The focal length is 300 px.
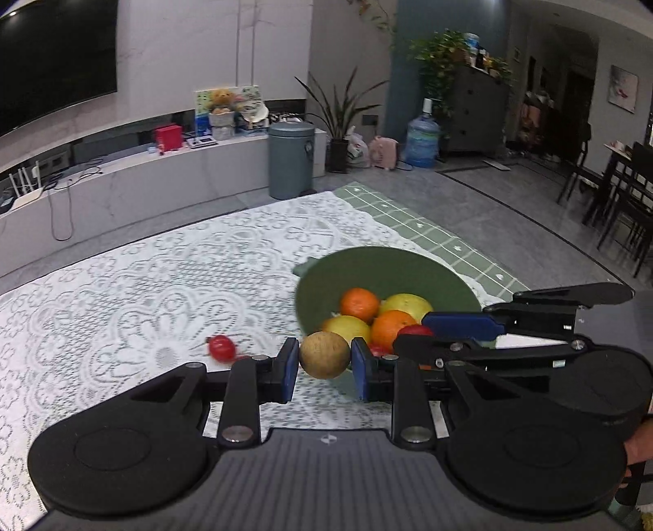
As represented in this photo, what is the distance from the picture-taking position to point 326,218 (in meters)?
0.598

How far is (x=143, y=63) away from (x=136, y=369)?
5.379 ft

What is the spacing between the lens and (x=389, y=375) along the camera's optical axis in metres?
0.102

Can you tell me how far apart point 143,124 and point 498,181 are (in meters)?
2.787

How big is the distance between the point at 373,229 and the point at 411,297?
0.265 meters

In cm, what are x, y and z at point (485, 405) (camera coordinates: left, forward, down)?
(-4.0, 6.5, 3.4)

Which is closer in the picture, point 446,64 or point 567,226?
point 567,226

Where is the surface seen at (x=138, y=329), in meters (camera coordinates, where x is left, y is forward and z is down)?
(0.246, 0.335, 0.074)

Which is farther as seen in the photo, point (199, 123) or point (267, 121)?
point (267, 121)

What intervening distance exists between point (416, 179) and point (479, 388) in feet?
7.205

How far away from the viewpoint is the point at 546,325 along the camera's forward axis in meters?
0.141

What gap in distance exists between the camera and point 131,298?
37.8 cm

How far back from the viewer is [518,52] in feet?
9.105

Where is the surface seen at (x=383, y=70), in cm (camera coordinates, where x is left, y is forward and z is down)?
(-43.9, 198.3, -158.8)

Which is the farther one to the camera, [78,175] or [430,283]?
[78,175]

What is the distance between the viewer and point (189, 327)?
0.352m

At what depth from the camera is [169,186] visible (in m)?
1.381

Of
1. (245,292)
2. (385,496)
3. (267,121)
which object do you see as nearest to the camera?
(385,496)

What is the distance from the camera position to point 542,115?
3.521m

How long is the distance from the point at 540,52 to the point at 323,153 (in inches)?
183.75

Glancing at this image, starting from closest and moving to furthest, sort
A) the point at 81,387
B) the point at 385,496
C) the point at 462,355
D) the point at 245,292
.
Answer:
the point at 385,496 → the point at 462,355 → the point at 81,387 → the point at 245,292

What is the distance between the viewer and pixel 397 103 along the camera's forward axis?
7.329ft

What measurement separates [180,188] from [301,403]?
1.472 meters
